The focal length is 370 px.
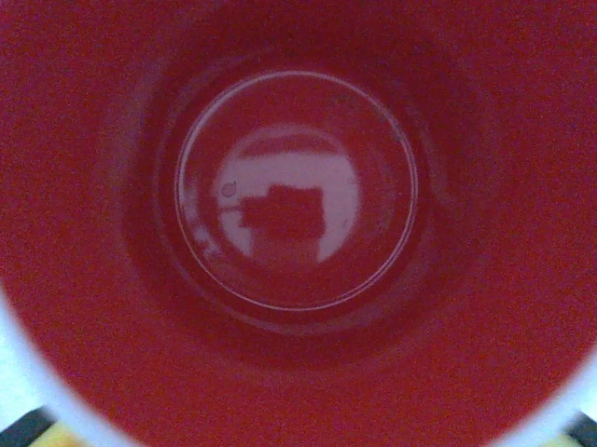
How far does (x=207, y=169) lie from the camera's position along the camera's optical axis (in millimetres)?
109

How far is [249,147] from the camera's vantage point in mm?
109

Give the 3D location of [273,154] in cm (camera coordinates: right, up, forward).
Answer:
(-0.6, 2.1, 10.9)

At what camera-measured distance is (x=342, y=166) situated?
110 millimetres

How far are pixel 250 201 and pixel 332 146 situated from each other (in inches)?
1.16

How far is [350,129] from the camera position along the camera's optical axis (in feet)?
0.360

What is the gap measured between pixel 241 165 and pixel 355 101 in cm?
3.9

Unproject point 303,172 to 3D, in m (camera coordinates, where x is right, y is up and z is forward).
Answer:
(0.003, 0.016, 0.110)

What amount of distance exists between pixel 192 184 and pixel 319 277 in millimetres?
47

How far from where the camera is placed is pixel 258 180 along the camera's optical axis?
11.0cm

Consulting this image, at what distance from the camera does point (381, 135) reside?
0.110 metres

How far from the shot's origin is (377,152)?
11.0cm

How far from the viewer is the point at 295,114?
11.0 cm

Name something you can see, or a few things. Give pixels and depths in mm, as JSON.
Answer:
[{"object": "cup", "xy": [298, 205], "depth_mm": 110}]

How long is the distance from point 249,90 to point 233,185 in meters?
0.029
